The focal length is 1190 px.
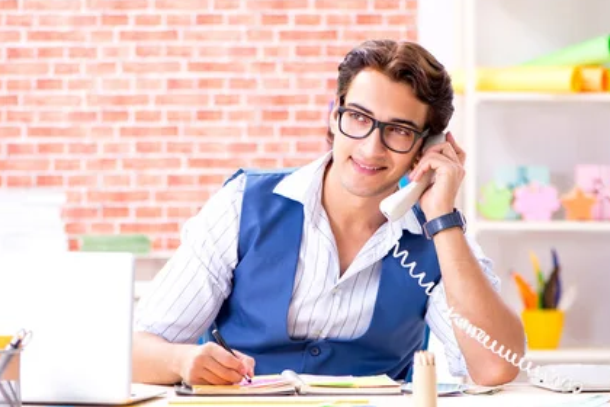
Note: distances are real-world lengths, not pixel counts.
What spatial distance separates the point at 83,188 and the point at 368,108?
2.42 metres

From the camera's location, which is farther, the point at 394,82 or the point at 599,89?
the point at 599,89

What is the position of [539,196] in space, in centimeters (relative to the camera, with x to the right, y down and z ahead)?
(85, -2, 433)

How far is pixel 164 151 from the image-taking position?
4.61 metres

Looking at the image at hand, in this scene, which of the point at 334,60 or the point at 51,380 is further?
the point at 334,60

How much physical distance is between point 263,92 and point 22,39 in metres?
0.95

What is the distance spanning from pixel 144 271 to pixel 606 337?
180cm

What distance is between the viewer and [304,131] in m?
4.65

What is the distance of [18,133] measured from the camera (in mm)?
4553

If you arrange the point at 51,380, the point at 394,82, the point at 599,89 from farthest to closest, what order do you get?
the point at 599,89 > the point at 394,82 > the point at 51,380

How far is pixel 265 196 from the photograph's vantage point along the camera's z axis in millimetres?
2545

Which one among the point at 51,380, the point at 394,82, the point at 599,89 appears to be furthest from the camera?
the point at 599,89

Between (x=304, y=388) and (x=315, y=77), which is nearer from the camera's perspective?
(x=304, y=388)

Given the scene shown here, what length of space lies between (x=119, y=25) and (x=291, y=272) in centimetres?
239

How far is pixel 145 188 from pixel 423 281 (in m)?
2.25

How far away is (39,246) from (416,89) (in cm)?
196

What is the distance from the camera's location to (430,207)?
238cm

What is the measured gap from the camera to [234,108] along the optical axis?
182 inches

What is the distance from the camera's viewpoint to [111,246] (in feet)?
13.8

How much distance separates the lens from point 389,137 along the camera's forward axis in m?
2.38

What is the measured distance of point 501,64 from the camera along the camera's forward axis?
4558 mm

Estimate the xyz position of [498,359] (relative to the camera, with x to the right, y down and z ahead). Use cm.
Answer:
(38, 30, 231)

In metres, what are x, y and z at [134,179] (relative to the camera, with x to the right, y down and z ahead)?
(-0.66, -0.09, 4.59)
